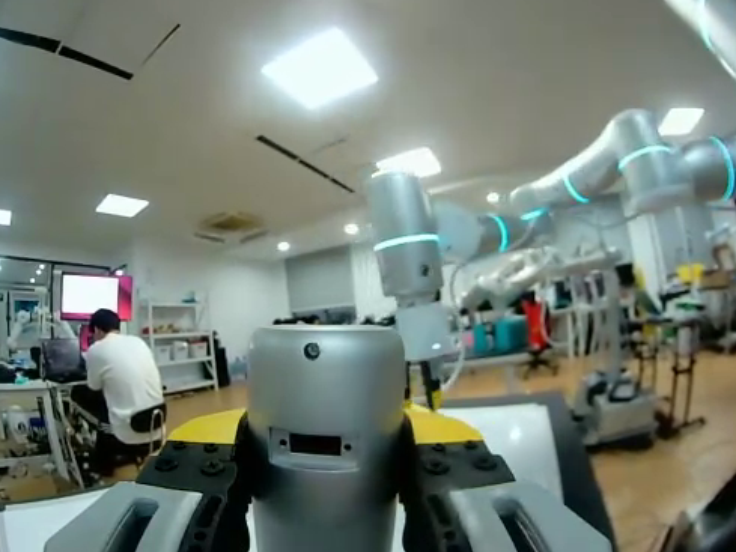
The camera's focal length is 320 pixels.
i need the depth for the probe at (327, 476)
0.07 m

Which of the point at (327, 182) and the point at (498, 80) is at the greater distance from the camera?
the point at (327, 182)

In terms of distance from the camera, does the point at (206, 134) exceed the point at (85, 342)?
yes

What's the depth of the point at (112, 307) in this frame?
1.79 m

Would you say the point at (535, 51) lies more than 3.2 m from where the camera is?
no

What's the z-distance of the point at (241, 181) from the camera?
3.18 m

